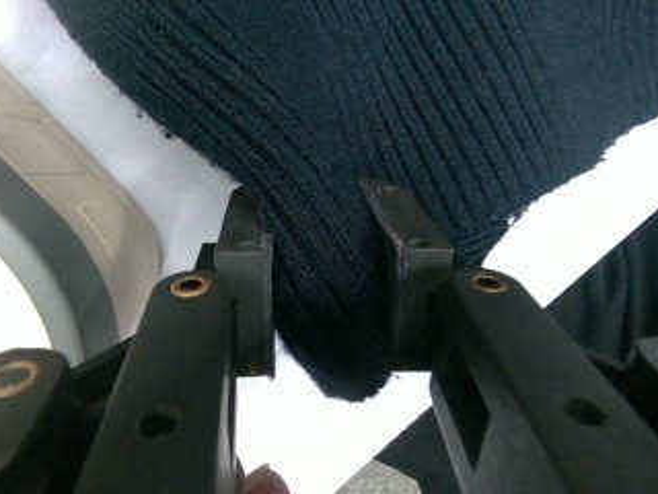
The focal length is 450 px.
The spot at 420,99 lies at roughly 12 cm from the camera.
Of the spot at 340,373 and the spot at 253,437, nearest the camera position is the spot at 340,373.
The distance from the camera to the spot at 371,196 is 10 cm.
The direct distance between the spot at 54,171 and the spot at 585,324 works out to 30 cm.
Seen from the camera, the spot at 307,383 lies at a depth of 17 cm.
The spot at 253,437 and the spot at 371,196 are 12 cm apart.
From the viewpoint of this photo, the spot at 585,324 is 29 cm away.
